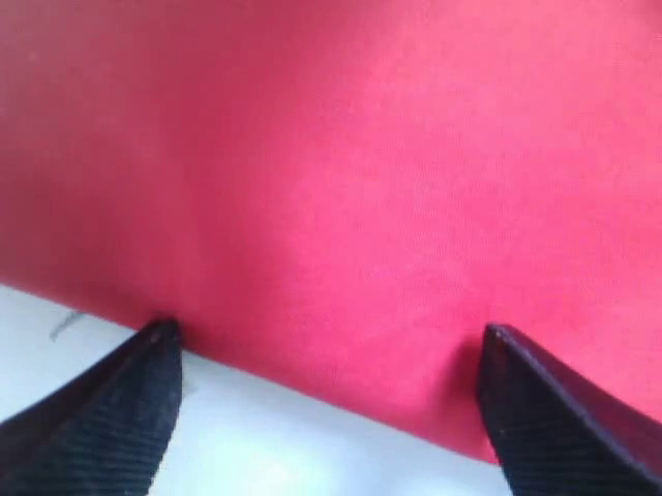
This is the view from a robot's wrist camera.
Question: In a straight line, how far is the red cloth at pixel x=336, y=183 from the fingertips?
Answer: 1.6 inches

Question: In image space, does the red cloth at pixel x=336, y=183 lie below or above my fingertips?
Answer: above

